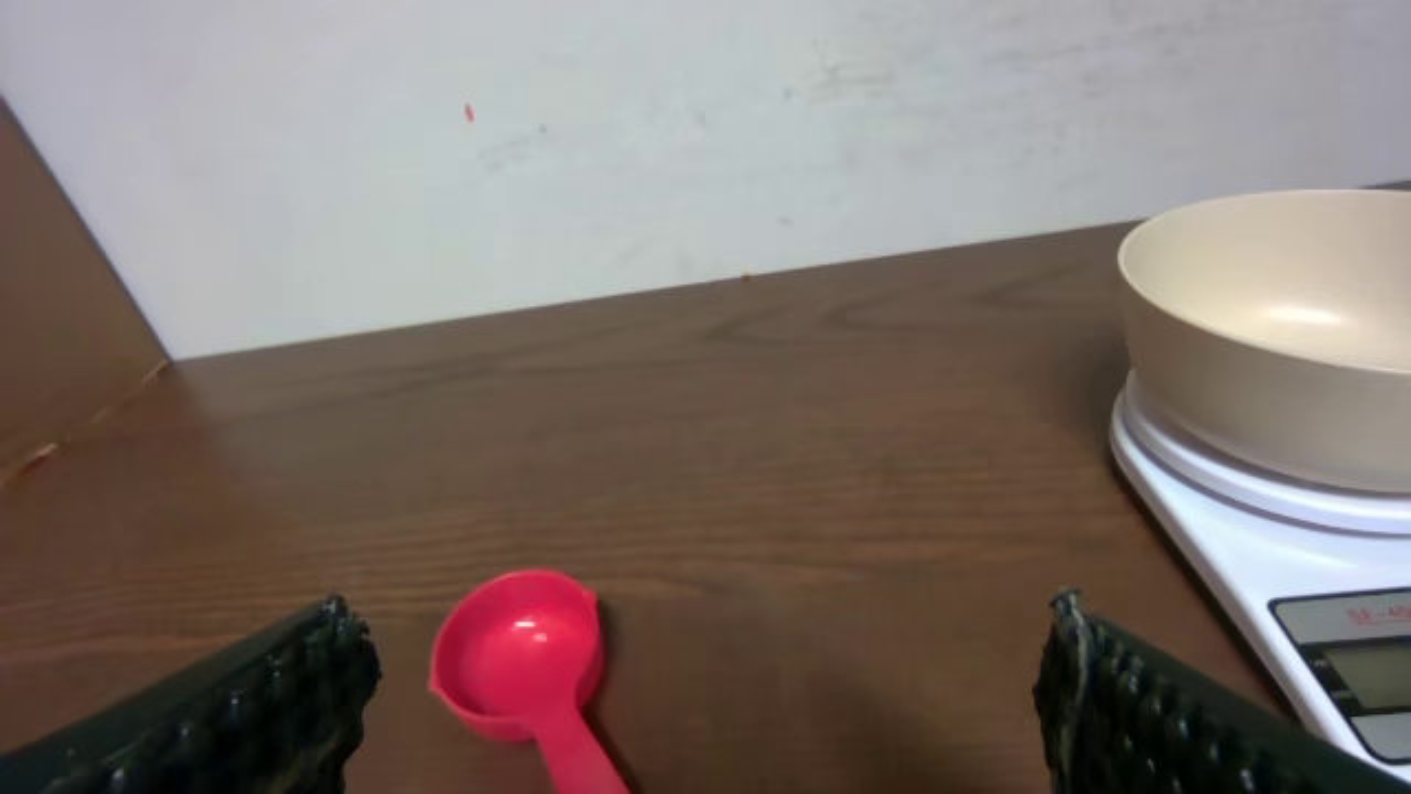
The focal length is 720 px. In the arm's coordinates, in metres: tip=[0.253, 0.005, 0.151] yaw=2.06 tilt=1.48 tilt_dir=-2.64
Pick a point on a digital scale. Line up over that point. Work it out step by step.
Digital scale: pixel (1295, 548)
Spot straight below the gripper: below the picture
Offset right in the picture ≈ 0.196 m
Offset up in the picture ≈ 0.129 m
Picture right, in the arm's axes = (cos(yaw), sin(yaw)) = (cos(2.06), sin(2.06)) = (-0.470, 0.883)
Picture up, in the arm's axes = (-sin(yaw), cos(yaw)) = (-0.883, -0.470)
Move = offset right × picture right + offset up × picture up = 0.196 × (-0.470, 0.883) + 0.129 × (-0.883, -0.470) = (-0.206, 0.112) m
Target = tip + move = (0.253, 0.005) + (-0.206, 0.112) = (0.047, 0.117) m
Length of the move = √((-0.206)² + 0.112²) = 0.234 m
Lined up already (within 0.02 m)? 0.234 ≥ 0.02, so no
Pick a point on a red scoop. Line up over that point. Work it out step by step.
Red scoop: pixel (516, 653)
Spot straight below the gripper: below the picture
Offset right in the picture ≈ -0.104 m
Offset up in the picture ≈ 0.131 m
Picture right, in the arm's axes = (cos(yaw), sin(yaw)) = (cos(2.06), sin(2.06)) = (-0.470, 0.883)
Picture up, in the arm's axes = (-sin(yaw), cos(yaw)) = (-0.883, -0.470)
Move = offset right × picture right + offset up × picture up = -0.104 × (-0.470, 0.883) + 0.131 × (-0.883, -0.470) = (-0.067, -0.153) m
Target = tip + move = (0.253, 0.005) + (-0.067, -0.153) = (0.186, -0.148) m
Length of the move = √((-0.067)² + (-0.153)²) = 0.167 m
Lined up already (within 0.02 m)? 0.167 ≥ 0.02, so no
